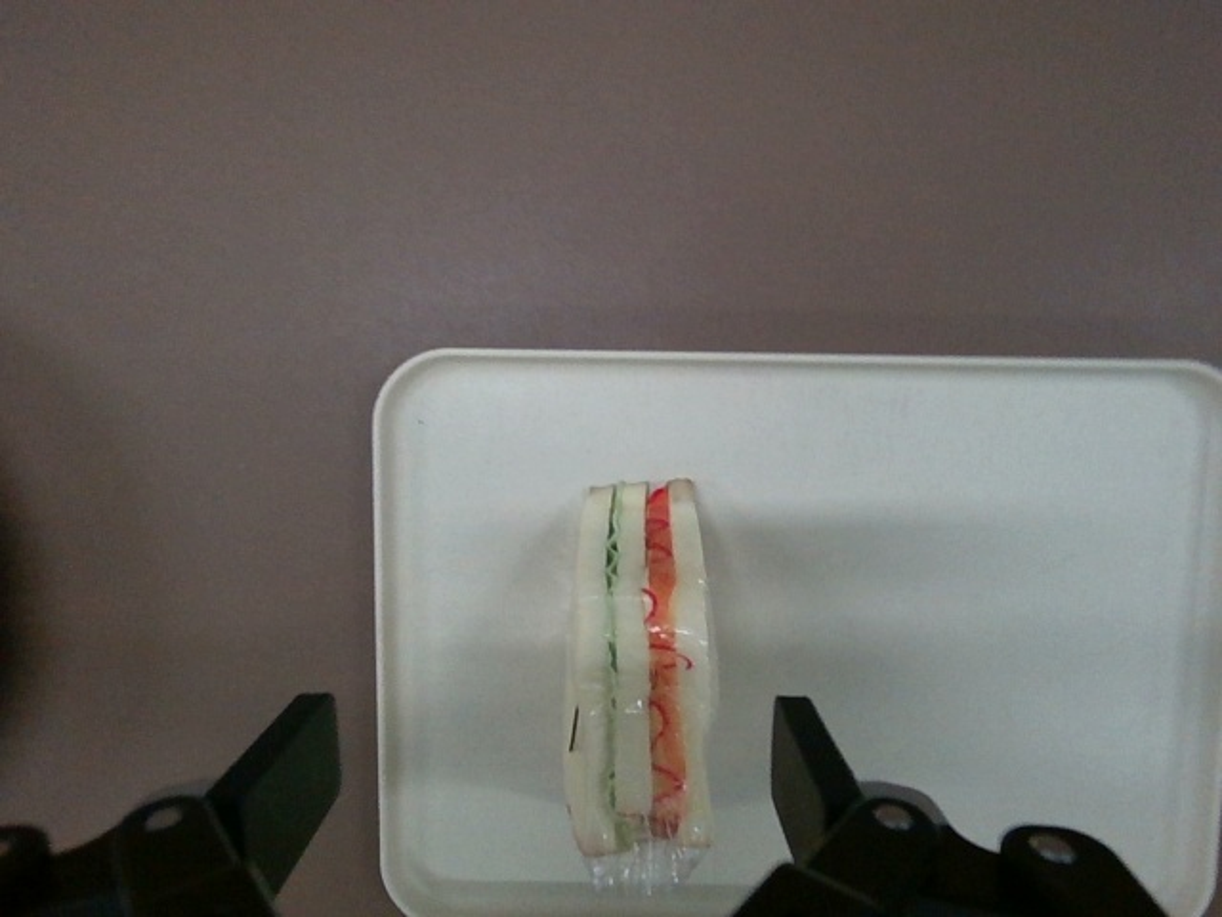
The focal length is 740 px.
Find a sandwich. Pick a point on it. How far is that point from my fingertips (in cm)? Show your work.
Where the fingertips would meet: pixel (561, 705), depth ≈ 16.3 cm
Sandwich: pixel (646, 671), depth ≈ 26.7 cm
Ahead = object depth - fingertip depth = 26.7 - 16.3 = 10.4 cm
Right of the fingertips ≈ 2.3 cm
Down from the fingertips ≈ 2.1 cm
Distance = √(ahead² + right² + down²) = √(10.4² + 2.3² + 2.1²) = 10.9 cm
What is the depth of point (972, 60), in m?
0.316
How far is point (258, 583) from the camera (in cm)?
33.7
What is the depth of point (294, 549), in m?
0.336
